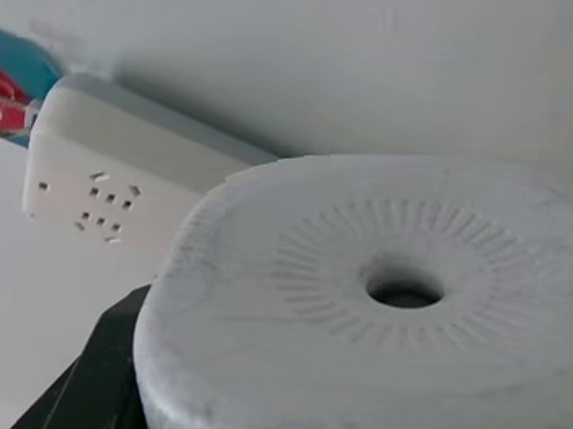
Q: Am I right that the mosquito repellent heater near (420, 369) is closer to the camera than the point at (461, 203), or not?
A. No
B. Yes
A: B
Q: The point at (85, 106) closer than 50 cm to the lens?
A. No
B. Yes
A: B
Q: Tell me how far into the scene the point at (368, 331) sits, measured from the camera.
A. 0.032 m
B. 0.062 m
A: B
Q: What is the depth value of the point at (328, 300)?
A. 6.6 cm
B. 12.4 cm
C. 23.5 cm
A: A
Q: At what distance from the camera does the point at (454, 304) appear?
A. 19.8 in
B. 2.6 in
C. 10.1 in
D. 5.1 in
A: B
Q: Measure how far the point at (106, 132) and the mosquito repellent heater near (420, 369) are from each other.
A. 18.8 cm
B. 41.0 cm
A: A
